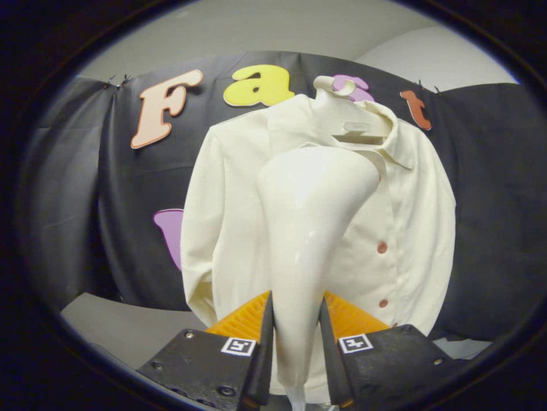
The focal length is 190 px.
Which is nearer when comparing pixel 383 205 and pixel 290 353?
pixel 290 353

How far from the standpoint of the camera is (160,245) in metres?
0.50

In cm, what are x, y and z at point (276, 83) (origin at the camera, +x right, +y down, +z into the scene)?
(-0.7, -47.5, 50.7)

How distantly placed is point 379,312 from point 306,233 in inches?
7.75

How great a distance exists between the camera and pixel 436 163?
0.777 feet

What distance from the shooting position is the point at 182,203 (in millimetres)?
504

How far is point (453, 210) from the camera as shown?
0.22 metres

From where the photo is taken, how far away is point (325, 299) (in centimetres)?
10.8

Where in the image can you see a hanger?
(342, 109)

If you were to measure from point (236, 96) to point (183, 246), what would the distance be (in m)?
0.54

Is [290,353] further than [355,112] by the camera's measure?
No

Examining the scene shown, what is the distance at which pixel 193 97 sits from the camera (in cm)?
46.7

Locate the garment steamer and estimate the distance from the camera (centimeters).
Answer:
(308, 228), 10.8 centimeters

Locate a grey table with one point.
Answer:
[118, 325]

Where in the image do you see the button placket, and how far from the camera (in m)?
[381, 248], 0.192 m

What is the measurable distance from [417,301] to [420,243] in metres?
0.12

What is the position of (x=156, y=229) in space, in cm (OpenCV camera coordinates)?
(-36.6, 8.0, 49.6)

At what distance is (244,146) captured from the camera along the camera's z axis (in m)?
0.20

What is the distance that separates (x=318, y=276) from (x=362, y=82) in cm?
86.4

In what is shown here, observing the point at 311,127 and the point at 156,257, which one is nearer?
the point at 311,127

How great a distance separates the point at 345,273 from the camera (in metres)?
0.19
